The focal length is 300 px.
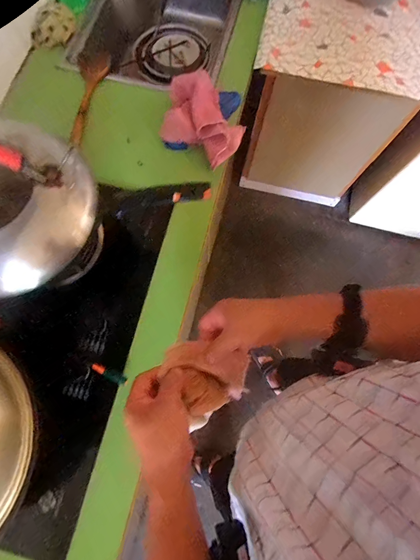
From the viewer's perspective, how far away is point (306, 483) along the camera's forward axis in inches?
10.62

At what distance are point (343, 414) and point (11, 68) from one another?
1.042 metres

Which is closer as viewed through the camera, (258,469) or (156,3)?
(258,469)

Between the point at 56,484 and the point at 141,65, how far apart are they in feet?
3.749

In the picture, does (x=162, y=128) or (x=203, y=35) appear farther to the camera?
(x=203, y=35)

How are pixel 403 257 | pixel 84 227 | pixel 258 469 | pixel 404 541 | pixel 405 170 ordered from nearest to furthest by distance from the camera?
pixel 404 541, pixel 258 469, pixel 84 227, pixel 405 170, pixel 403 257

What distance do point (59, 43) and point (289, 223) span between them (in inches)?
45.62

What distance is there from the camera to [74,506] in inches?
22.10

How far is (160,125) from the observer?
724 millimetres

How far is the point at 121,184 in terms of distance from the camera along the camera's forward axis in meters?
0.711

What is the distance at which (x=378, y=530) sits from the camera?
20.1 centimetres

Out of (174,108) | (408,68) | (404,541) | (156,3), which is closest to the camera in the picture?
(404,541)

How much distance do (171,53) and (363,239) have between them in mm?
1169

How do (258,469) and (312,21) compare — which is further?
(312,21)

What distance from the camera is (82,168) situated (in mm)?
539

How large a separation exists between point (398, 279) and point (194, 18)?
137.8 centimetres

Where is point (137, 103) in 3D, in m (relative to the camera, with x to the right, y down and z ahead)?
(-0.182, -0.447, 0.749)

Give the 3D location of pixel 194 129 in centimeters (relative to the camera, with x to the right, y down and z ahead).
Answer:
(-3.5, -34.8, 68.8)

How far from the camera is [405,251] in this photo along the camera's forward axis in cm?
149.4

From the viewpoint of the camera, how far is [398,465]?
0.225 metres

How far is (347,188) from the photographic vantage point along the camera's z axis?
55.02 inches

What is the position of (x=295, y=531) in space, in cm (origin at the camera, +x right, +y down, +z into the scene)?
(6.8, 20.0, 24.6)

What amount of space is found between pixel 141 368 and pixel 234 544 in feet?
1.112
